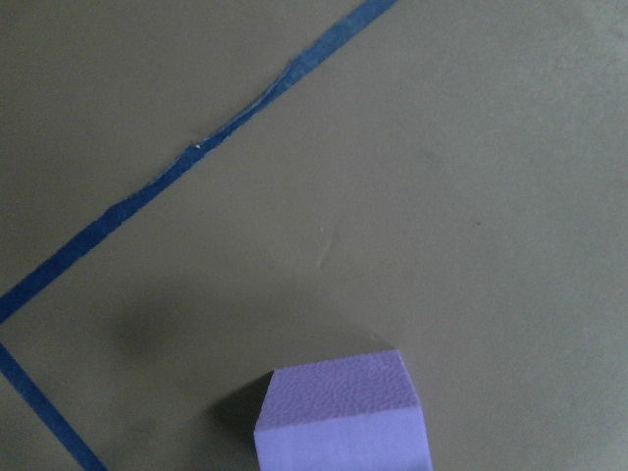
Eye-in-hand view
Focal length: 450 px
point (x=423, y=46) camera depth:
20.4 centimeters
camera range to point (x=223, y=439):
22.3 centimeters
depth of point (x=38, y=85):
21.2 centimeters
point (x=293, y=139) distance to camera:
21.0 centimeters
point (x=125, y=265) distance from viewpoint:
21.8 centimeters
